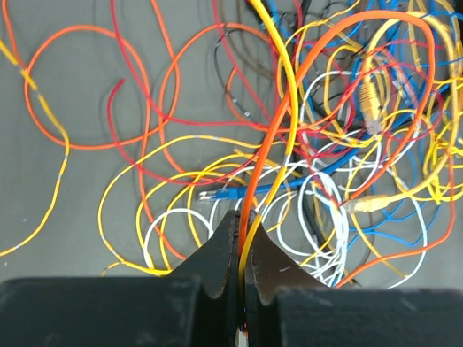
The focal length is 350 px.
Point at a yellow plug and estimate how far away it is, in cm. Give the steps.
Position in the image: (370, 104)
Edge pixels: (367, 80), (374, 135)
Size in pixels = √((374 - 367)² + (135 - 80)²) = 55 px
True size ≈ 4.8 cm
Distance from the camera = focal length · true size / size in pixels = 350 · 4.8 / 55 = 30.5 cm
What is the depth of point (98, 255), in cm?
23.7
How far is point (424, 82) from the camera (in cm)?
36.3
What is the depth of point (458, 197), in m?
0.416
